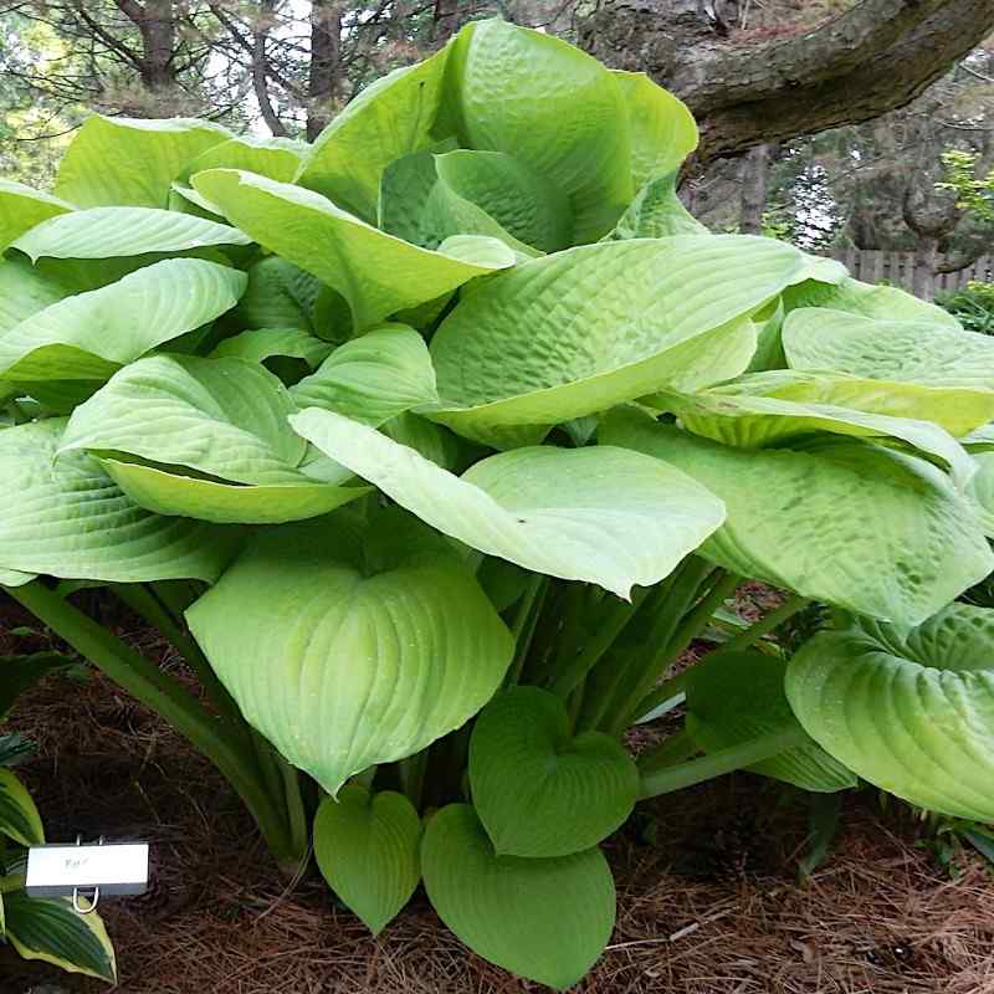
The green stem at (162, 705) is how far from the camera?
~124.6 cm
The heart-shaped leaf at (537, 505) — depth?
~101.9 cm
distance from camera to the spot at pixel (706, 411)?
~107.1 cm
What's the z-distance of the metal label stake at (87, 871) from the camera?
~108.7 cm
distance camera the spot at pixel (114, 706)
~160.8 cm
